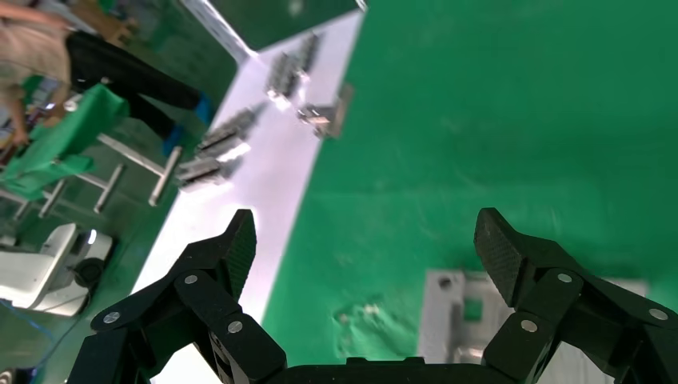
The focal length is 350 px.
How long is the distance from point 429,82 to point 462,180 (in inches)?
4.75

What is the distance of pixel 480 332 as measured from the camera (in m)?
0.214

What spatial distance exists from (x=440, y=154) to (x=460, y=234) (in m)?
0.076

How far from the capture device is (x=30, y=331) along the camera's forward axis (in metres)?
2.394

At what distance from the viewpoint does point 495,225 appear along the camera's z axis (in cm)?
13.7

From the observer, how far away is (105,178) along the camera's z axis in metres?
2.987

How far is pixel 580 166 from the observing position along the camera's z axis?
23.0cm

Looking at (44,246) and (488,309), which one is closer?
(488,309)

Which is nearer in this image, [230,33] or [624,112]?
[624,112]

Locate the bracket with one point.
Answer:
(455, 320)

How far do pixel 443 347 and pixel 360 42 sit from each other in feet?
1.190

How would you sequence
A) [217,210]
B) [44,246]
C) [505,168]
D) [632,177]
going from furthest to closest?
[44,246] → [217,210] → [505,168] → [632,177]

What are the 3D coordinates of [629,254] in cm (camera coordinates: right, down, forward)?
(16.3, 3.3, 19.3)

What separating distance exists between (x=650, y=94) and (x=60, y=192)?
459.2 centimetres

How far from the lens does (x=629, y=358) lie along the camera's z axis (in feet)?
0.299

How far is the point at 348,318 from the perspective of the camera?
0.874 feet

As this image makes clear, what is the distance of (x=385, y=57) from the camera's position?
39.4 cm

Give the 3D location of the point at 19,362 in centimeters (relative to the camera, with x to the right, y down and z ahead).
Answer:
(-209.5, 108.9, 226.4)
